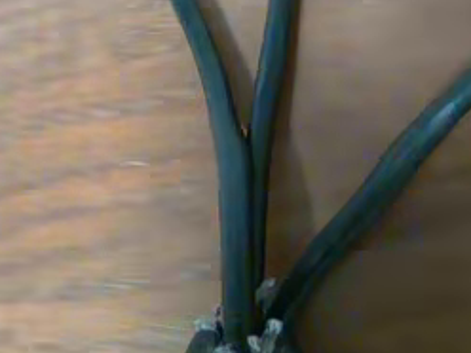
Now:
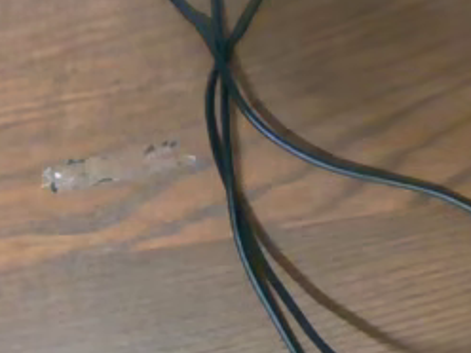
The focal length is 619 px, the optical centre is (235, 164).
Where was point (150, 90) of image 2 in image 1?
out of view
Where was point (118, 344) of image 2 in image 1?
out of view
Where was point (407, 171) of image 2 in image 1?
out of view
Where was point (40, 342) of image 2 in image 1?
out of view
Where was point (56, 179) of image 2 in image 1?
out of view
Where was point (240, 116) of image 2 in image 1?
out of view
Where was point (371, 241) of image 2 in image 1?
out of view
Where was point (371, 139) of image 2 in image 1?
out of view
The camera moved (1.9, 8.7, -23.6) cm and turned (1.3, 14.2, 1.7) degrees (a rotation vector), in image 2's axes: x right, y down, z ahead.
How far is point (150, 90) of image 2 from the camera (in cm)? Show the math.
In image 1: out of view, so can't triangulate
Depth by eye ≈ 33.3 cm
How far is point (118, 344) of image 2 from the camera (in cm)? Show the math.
In image 1: out of view, so can't triangulate
Depth by eye ≈ 30.4 cm
